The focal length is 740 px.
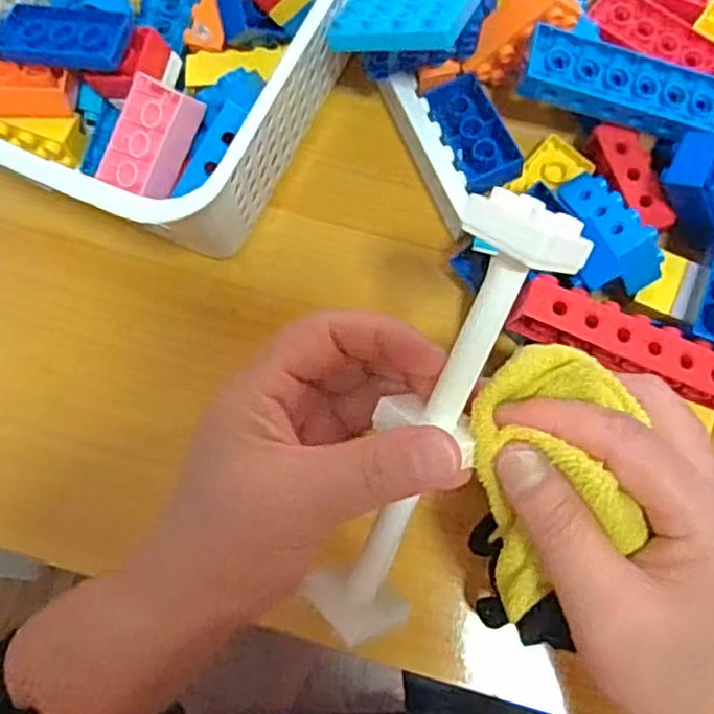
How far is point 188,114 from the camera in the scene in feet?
1.196

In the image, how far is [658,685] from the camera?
0.238 metres

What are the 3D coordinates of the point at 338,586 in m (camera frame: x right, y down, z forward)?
(-0.006, 0.085, 0.285)

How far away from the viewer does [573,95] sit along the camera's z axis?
37.0 cm

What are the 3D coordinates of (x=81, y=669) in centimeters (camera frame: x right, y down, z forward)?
(-9.6, 10.9, 27.3)

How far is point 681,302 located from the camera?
14.48 inches

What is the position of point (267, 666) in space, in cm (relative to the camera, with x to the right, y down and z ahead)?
(-4.8, 16.9, 42.3)

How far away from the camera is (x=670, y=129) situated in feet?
1.247

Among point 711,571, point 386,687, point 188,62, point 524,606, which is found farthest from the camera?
point 386,687

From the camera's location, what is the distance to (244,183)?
35.4 cm

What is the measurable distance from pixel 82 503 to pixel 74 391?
0.059 m

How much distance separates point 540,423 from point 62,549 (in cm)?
26.9

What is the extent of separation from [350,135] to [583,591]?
29.0cm

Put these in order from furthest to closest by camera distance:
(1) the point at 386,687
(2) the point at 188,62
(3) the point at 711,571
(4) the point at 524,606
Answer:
(1) the point at 386,687, (2) the point at 188,62, (4) the point at 524,606, (3) the point at 711,571

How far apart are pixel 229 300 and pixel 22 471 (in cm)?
13.9

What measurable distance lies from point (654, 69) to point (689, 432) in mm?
211

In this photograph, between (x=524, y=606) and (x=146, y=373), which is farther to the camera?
(x=146, y=373)

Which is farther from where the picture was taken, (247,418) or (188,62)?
(188,62)

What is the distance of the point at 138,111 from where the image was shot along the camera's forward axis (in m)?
0.368

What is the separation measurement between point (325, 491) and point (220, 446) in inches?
1.75

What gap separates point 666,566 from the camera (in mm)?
238

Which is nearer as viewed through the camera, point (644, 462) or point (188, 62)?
point (644, 462)

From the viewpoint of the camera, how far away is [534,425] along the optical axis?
9.93 inches
